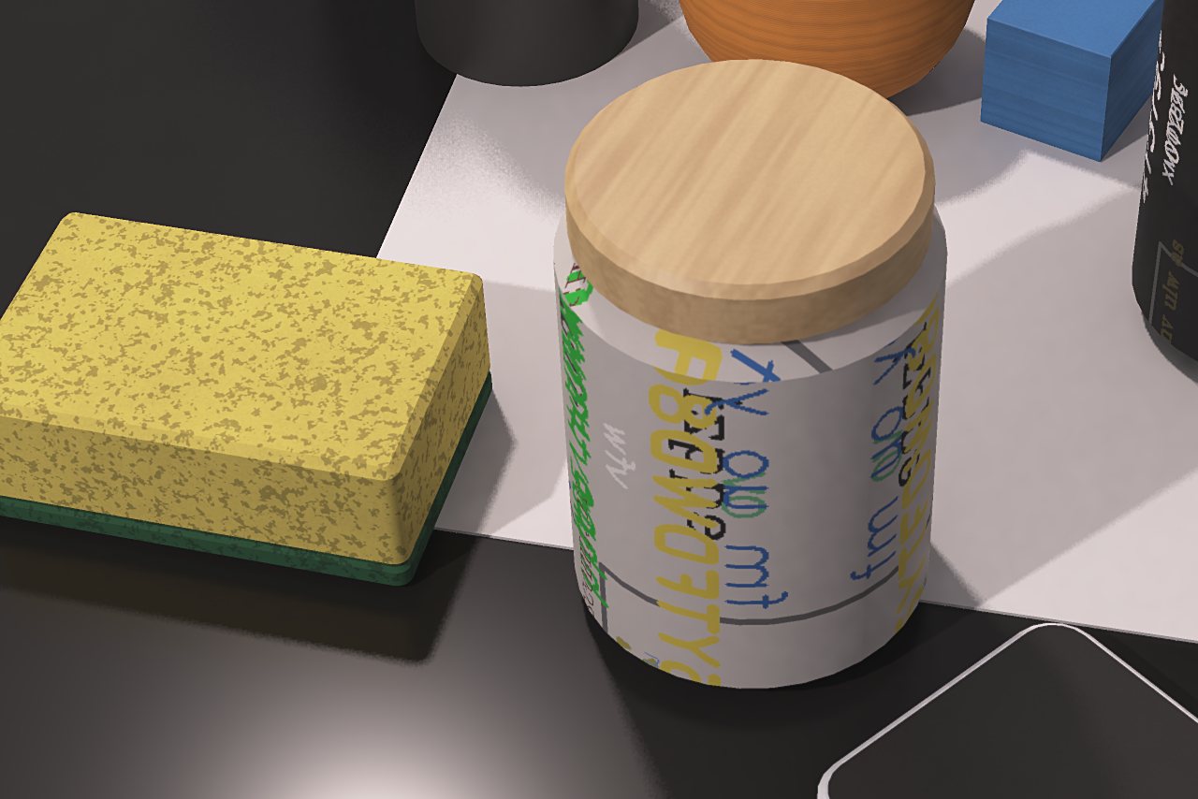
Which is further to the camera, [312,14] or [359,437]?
[312,14]

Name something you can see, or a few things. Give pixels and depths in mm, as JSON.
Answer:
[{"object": "sponge", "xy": [240, 396], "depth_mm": 616}, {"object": "cube", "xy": [1070, 69], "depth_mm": 701}]

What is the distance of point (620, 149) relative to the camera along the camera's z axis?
54.7cm

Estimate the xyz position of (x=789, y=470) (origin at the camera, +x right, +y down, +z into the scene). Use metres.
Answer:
(0.037, 0.014, 0.546)

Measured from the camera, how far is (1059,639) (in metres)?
0.595

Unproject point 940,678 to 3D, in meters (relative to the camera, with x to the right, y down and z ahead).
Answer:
(0.072, 0.059, 0.599)

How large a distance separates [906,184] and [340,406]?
0.143m

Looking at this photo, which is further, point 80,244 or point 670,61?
point 670,61

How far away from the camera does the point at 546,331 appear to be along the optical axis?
0.679 metres

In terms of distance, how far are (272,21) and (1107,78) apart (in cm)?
22.8

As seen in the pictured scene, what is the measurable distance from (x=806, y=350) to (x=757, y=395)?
1.2 centimetres

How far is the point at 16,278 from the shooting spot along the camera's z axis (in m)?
0.702

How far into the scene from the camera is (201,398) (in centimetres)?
61.6

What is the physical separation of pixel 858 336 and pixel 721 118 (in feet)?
0.176

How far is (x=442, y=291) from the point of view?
63.7 centimetres

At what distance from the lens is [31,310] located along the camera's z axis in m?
0.638

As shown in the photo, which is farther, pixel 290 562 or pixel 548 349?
pixel 548 349

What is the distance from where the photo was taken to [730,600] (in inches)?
22.51
